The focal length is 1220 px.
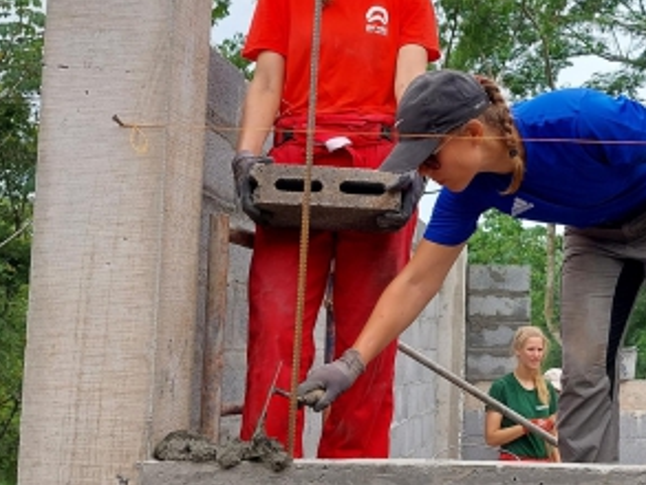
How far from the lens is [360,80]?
3.68m

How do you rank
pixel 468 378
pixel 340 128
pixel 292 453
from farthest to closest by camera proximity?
pixel 468 378
pixel 340 128
pixel 292 453

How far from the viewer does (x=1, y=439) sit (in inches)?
497

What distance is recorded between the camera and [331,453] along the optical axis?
358cm

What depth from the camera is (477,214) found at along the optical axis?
3.43 metres

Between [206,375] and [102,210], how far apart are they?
0.63 metres

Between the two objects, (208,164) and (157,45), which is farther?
(208,164)

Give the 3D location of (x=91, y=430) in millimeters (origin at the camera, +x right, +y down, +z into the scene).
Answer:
(-529, 440, 2988)

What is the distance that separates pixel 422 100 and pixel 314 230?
61 centimetres

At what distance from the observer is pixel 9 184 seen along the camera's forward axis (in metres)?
10.8

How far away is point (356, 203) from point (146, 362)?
0.63 meters

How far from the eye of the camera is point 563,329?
3.81 meters

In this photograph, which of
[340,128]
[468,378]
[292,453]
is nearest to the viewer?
[292,453]

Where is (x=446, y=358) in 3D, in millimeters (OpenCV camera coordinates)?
(827, 778, 8195)

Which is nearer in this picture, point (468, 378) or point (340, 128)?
point (340, 128)

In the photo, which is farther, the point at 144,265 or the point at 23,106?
the point at 23,106

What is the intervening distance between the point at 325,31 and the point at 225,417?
4.24ft

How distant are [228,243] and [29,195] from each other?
749 centimetres

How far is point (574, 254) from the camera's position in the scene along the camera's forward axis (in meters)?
3.83

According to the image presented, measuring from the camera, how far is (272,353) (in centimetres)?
352

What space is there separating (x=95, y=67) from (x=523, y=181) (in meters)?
1.19

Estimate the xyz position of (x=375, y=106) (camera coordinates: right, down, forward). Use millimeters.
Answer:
(160, -406, 3687)

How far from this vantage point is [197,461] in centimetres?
297
